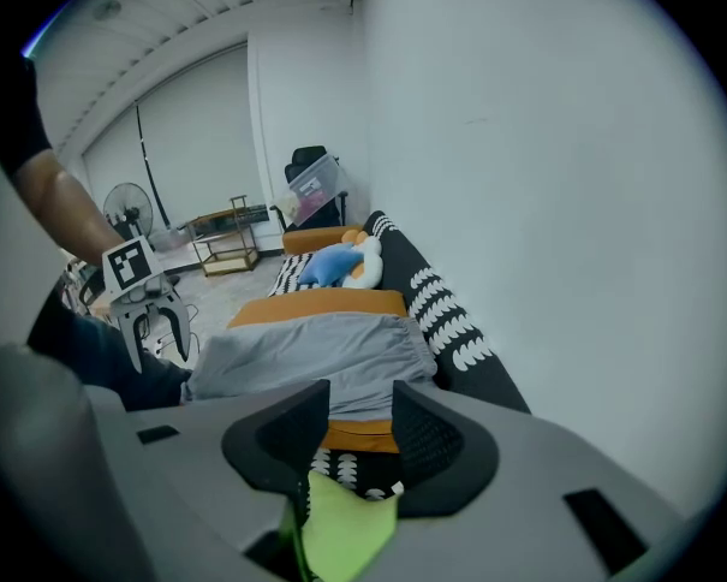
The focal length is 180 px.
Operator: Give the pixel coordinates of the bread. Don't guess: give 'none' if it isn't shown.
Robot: none
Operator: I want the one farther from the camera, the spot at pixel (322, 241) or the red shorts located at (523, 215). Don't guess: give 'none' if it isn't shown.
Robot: none
Operator: Which of the spot at pixel (316, 130) or the shorts located at (319, 351) is the shorter distance from the camera? Don't guess: give 'none' if it isn't shown.
Robot: The shorts located at (319, 351).
